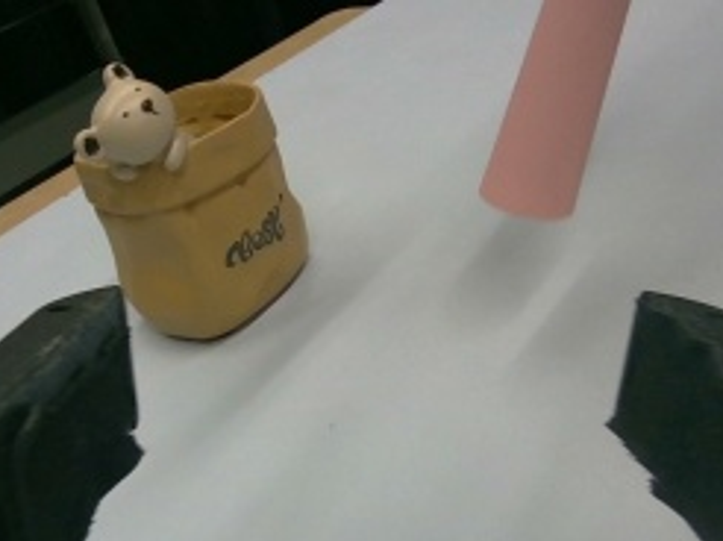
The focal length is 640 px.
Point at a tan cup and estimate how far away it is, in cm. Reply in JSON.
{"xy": [204, 224], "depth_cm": 23.4}
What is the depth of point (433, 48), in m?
0.46
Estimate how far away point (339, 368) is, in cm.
23.6
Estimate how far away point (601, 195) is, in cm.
27.9
